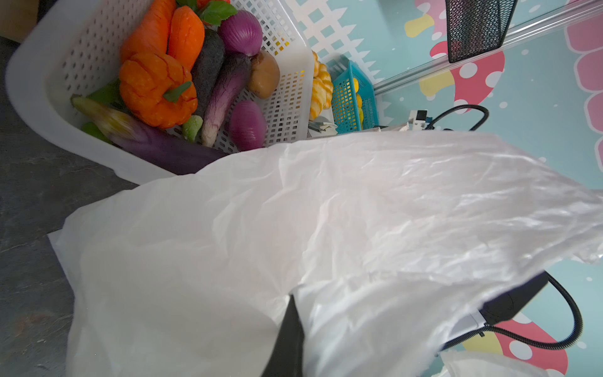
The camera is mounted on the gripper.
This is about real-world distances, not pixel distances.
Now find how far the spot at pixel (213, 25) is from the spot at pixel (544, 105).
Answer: About 34.0 inches.
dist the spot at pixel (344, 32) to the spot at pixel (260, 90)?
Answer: About 13.8 inches.
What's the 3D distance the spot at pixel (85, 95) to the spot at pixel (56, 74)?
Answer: About 2.3 inches.
